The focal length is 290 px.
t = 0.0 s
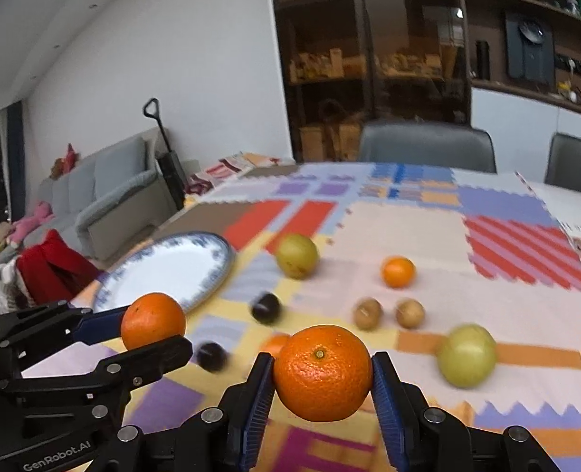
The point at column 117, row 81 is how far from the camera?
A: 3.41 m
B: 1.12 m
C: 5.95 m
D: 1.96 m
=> D
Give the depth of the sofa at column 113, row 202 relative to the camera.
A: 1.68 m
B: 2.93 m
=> A
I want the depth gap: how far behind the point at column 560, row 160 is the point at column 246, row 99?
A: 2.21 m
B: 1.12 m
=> B
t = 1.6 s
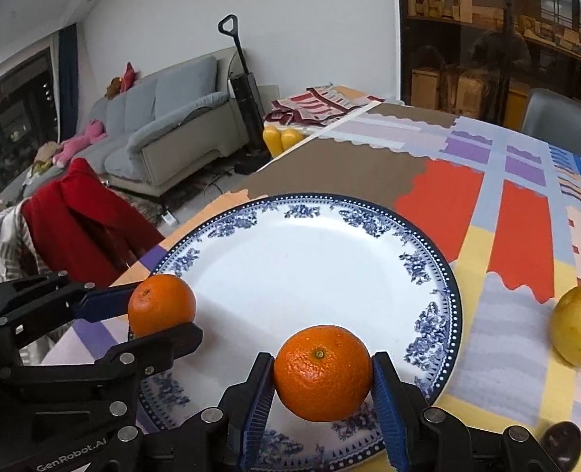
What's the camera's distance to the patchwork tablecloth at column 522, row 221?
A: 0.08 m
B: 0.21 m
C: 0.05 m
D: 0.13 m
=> B
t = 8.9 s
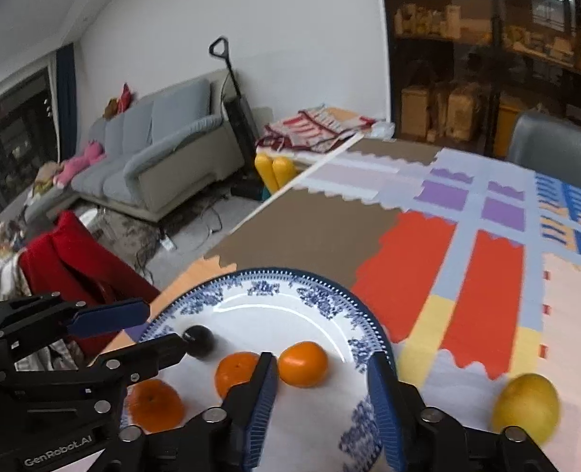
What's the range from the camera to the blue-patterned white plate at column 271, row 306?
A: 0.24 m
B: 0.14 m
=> A
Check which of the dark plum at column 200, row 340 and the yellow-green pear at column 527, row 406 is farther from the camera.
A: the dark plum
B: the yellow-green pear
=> A
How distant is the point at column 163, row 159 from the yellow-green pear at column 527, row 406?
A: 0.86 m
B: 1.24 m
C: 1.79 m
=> C
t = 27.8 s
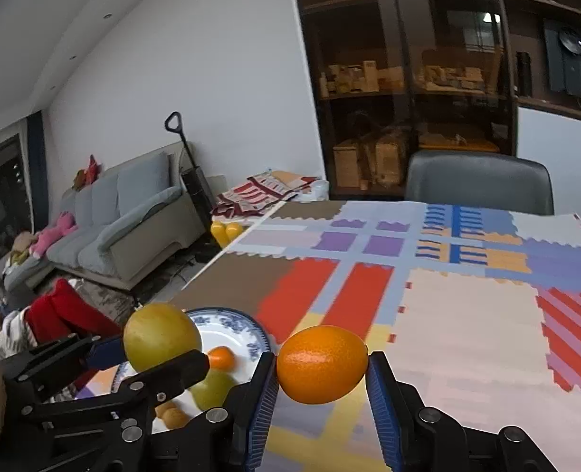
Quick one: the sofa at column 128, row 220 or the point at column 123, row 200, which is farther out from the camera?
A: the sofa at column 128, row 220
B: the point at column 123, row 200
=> B
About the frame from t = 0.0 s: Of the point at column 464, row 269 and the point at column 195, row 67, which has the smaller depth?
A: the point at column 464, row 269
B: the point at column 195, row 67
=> A
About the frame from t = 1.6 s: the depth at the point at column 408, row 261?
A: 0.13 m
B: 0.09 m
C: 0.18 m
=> C
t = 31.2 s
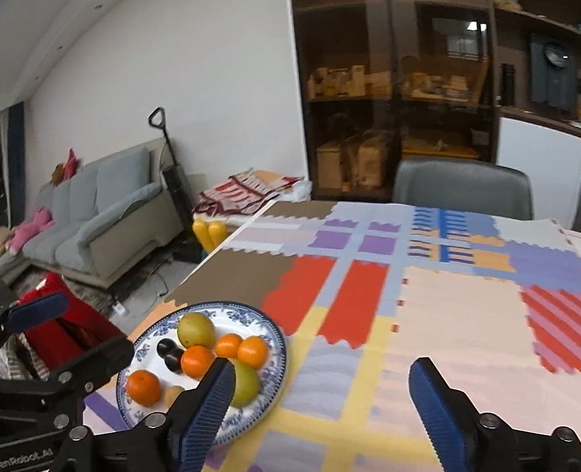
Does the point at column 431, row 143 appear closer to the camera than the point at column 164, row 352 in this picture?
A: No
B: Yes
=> A
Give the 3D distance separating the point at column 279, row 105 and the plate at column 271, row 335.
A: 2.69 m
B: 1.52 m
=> B
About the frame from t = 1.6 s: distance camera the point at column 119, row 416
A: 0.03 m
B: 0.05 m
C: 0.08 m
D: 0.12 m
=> C
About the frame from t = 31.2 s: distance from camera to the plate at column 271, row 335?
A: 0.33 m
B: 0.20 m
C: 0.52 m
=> A
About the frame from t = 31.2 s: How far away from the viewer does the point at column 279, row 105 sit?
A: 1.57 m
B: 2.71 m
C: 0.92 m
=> A
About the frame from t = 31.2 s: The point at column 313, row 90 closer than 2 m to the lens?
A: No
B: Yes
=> B
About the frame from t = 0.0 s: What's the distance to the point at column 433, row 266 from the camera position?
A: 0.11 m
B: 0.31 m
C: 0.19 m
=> B
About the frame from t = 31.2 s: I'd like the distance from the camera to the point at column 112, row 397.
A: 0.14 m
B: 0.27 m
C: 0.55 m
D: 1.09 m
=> B
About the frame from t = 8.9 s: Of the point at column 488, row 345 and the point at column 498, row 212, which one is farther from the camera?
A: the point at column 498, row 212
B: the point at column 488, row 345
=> A
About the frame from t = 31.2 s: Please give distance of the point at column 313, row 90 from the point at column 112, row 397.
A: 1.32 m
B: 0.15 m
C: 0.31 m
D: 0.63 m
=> A
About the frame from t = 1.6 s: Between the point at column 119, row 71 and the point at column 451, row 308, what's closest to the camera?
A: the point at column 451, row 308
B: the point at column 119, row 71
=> A
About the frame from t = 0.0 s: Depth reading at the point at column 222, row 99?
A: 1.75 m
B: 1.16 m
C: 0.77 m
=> A
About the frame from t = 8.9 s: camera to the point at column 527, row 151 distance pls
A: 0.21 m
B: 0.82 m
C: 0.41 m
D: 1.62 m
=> C
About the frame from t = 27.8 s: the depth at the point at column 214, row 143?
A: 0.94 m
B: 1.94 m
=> B
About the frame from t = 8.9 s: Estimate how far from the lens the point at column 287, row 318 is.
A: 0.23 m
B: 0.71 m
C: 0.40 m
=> A
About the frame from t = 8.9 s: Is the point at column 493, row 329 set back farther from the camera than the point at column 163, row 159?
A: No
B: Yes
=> A
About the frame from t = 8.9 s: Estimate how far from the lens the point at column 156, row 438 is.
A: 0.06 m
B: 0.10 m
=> A
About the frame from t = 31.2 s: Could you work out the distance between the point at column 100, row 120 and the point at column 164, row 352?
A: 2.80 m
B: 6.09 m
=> A
